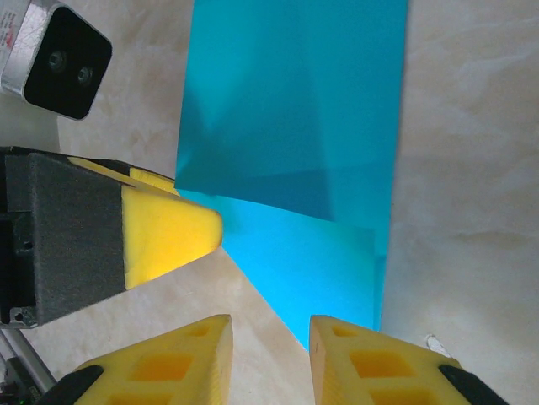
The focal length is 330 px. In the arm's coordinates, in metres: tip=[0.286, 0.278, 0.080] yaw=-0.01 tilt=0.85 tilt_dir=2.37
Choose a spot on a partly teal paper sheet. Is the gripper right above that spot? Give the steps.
Partly teal paper sheet: pixel (289, 124)
Going straight down, the gripper lands at: (369, 296)
Offset right in the image ≈ -0.040 m
Offset up in the image ≈ 0.086 m
Image right, in the arm's axes = (cos(yaw), sin(yaw)) = (cos(-0.01), sin(-0.01)) = (1.000, -0.010)
Image up, in the arm's axes = (-sin(yaw), cos(yaw)) = (0.010, 1.000)
Move = offset right · image right + offset up · image up = -0.040 · (1.000, -0.010) + 0.086 · (0.010, 1.000) = (-0.039, 0.086) m
Target = tip + move = (0.286, 0.278) + (-0.039, 0.086) = (0.247, 0.364) m
Length of the move = √((-0.039)² + 0.086²) = 0.094 m
Lined up (within 0.02 m)? 0.094 ≥ 0.02, so no
